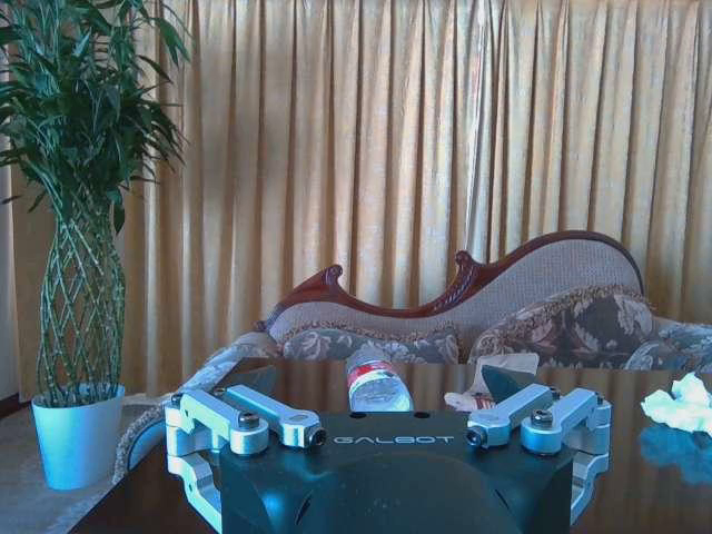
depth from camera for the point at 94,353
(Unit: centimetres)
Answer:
181.5 centimetres
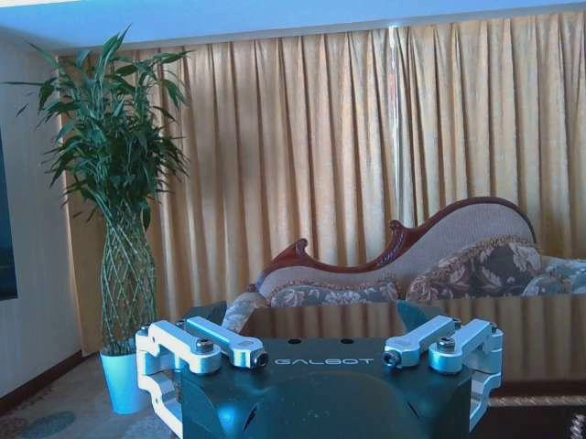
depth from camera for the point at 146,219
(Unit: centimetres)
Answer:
225.8 centimetres
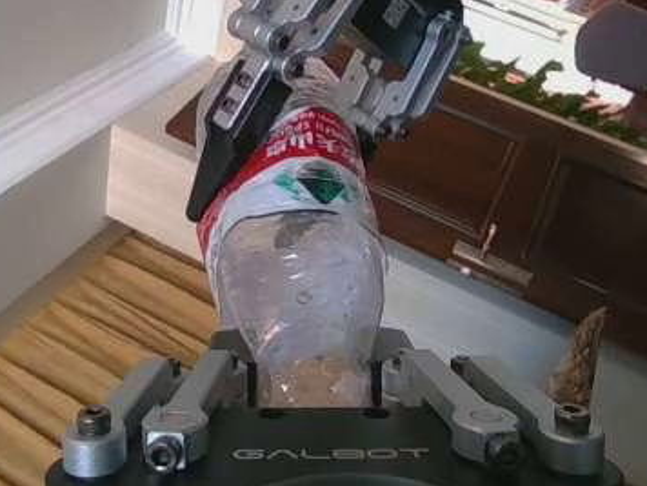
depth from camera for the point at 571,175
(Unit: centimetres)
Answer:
206.7 centimetres
